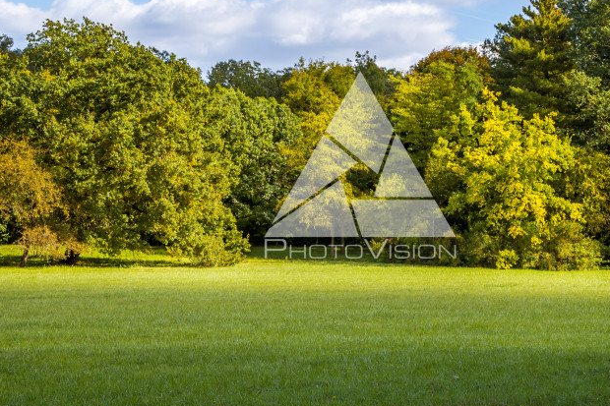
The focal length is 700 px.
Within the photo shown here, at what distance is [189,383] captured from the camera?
792cm

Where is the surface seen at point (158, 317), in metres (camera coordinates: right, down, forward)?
(-2.87, 2.25, 14.34)

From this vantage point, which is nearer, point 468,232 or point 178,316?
point 178,316

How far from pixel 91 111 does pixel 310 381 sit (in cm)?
2558

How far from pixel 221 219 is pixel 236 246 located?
1932 millimetres

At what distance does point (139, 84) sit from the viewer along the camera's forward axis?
31149mm

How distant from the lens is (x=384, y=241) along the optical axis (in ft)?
126

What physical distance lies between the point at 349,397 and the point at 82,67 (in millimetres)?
27366

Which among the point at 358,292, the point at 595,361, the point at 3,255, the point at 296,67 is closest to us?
the point at 595,361

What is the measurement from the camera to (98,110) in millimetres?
31321

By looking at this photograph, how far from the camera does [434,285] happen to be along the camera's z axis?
2219 cm

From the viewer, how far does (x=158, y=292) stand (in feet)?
66.3

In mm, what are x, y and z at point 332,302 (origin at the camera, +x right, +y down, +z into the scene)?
(676, 2384, 17064)

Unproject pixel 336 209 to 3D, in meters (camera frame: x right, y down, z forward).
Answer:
(1.83, 0.36, 39.18)

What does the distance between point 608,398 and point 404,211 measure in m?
29.9

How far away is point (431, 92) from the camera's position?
140ft

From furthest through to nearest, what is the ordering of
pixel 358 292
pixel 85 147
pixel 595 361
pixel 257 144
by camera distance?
pixel 257 144
pixel 85 147
pixel 358 292
pixel 595 361

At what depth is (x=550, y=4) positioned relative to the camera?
37.2 metres

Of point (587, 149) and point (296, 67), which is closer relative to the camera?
point (587, 149)

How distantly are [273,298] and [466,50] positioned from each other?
1769 inches

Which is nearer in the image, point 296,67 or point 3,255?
point 3,255

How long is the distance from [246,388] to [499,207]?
24459mm

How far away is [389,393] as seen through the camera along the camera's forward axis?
721 centimetres
